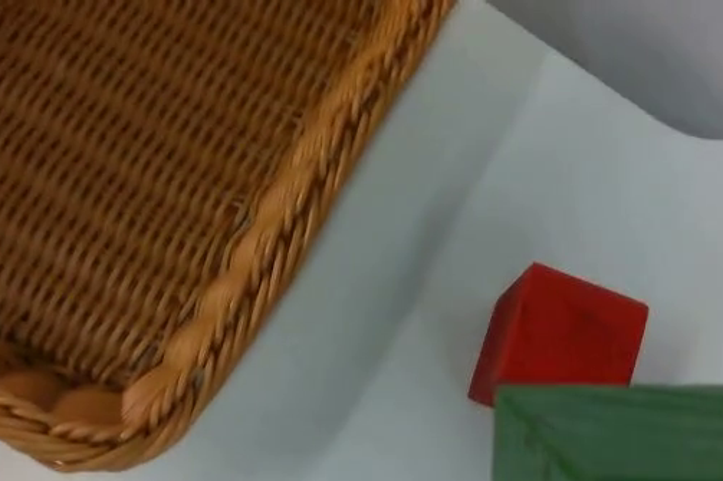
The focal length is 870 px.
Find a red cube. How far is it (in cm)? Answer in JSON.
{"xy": [561, 329], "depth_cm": 33.6}
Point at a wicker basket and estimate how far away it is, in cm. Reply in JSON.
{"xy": [117, 173], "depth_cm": 36.7}
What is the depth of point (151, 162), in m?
0.370
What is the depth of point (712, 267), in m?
0.409
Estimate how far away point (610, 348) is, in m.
0.337
